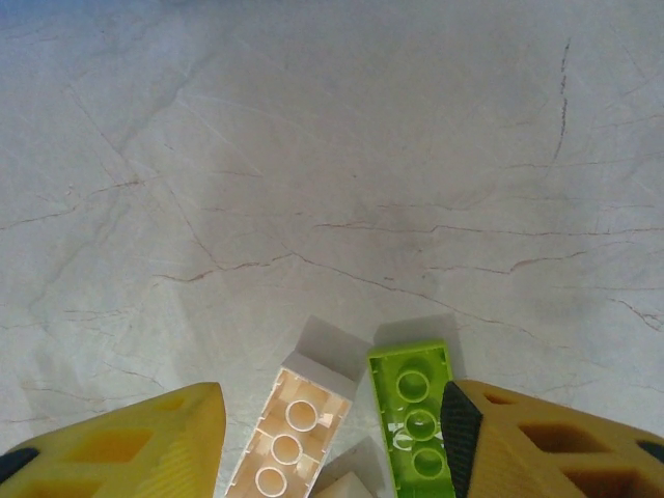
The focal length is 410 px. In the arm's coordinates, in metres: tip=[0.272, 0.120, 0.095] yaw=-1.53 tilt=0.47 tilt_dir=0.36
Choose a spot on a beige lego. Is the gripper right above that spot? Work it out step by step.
Beige lego: at (307, 405)
Spot straight below the gripper: (363, 328)
Gap right in the picture ≈ -0.021 m
Gap up in the picture ≈ -0.026 m
Picture right, in the arm's axes = (cos(yaw), sin(yaw)) = (cos(-1.53), sin(-1.53)) = (0.041, -0.999)
Picture up, in the arm's axes = (-sin(yaw), cos(yaw)) = (0.999, 0.041)
Move = gap right * picture right + gap up * picture up = -0.021 * (0.041, -0.999) + (-0.026) * (0.999, 0.041) = (-0.027, 0.020) m
New position = tip + move = (0.272, 0.120) + (-0.027, 0.020) = (0.245, 0.140) m
Distance to move = sqrt((-0.027)^2 + 0.020^2) = 0.034 m
Lined up (within 0.02 m)? 0.034 >= 0.02, so no
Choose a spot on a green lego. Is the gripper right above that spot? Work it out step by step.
Green lego: at (411, 374)
Spot straight below the gripper: (363, 328)
Gap right in the picture ≈ 0.019 m
Gap up in the picture ≈ -0.016 m
Picture right, in the arm's axes = (cos(yaw), sin(yaw)) = (cos(-1.53), sin(-1.53)) = (0.041, -0.999)
Picture up, in the arm's axes = (-sin(yaw), cos(yaw)) = (0.999, 0.041)
Move = gap right * picture right + gap up * picture up = 0.019 * (0.041, -0.999) + (-0.016) * (0.999, 0.041) = (-0.015, -0.020) m
New position = tip + move = (0.272, 0.120) + (-0.015, -0.020) = (0.257, 0.100) m
Distance to move = sqrt((-0.015)^2 + (-0.020)^2) = 0.025 m
Lined up (within 0.02 m)? 0.025 >= 0.02, so no
